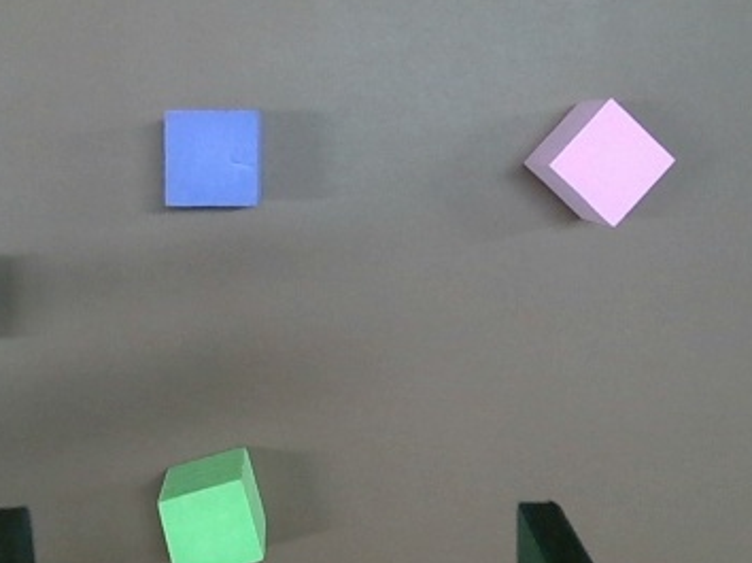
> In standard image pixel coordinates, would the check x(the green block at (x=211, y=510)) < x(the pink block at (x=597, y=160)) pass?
Yes
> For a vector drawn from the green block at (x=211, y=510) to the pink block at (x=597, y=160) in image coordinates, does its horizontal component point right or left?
Right
